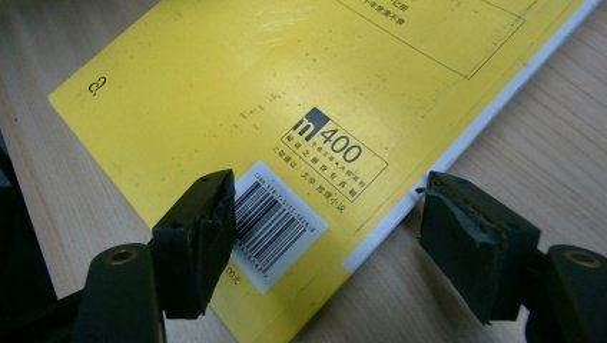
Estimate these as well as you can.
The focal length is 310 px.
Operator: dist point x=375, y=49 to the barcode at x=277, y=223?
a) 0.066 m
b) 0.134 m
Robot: a
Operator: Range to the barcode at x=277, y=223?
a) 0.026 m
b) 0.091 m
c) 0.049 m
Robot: b
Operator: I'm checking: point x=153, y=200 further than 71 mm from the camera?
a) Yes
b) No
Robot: a
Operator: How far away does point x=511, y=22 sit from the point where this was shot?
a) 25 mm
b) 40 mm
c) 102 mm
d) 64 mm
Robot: c
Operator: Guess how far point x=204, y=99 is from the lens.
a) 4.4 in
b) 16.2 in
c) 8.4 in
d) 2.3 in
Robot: a
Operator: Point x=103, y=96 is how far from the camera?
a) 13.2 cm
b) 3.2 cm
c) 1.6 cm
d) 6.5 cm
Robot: a
